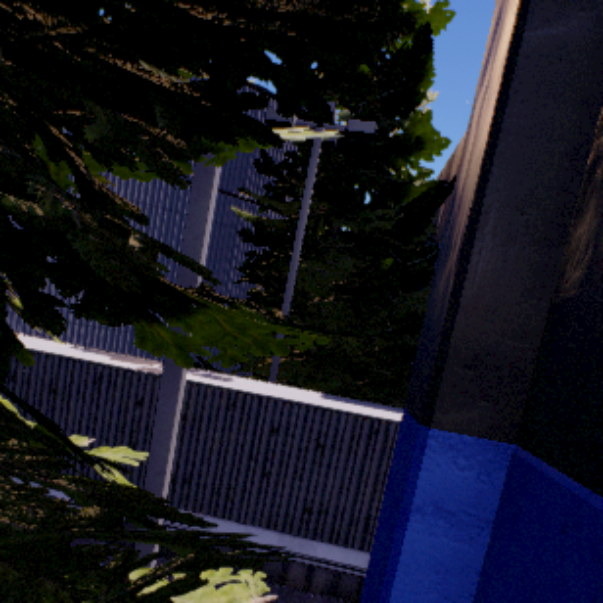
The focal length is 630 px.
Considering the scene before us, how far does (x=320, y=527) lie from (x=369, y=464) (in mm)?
1423

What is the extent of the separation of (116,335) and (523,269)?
1553 centimetres

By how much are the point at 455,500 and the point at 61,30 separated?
9.49 ft

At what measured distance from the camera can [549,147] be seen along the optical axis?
141 inches

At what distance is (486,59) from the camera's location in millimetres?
4409

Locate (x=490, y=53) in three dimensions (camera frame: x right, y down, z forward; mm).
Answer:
(1091, -1401, 4292)

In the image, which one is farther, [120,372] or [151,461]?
[120,372]

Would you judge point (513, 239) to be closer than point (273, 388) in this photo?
Yes

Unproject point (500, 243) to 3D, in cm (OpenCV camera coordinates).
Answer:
(102, -25, 356)

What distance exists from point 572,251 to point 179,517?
2.49 m

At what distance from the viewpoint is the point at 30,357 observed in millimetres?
4446

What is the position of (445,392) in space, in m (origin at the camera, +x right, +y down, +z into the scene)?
(0.78, 0.53, 3.52)

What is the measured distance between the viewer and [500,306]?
3.54m

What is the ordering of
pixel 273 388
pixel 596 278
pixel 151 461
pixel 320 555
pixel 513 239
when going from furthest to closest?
1. pixel 273 388
2. pixel 320 555
3. pixel 151 461
4. pixel 513 239
5. pixel 596 278

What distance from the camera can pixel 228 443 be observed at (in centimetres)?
1086

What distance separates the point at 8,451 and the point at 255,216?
17.3m

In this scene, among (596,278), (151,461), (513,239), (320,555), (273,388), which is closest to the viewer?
(596,278)

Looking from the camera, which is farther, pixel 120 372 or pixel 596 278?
pixel 120 372

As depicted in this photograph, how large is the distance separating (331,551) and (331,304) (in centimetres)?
804

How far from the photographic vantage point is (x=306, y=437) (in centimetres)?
1077

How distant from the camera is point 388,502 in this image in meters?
4.10

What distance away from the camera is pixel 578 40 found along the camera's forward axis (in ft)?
11.8

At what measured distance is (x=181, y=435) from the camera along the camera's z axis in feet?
35.8
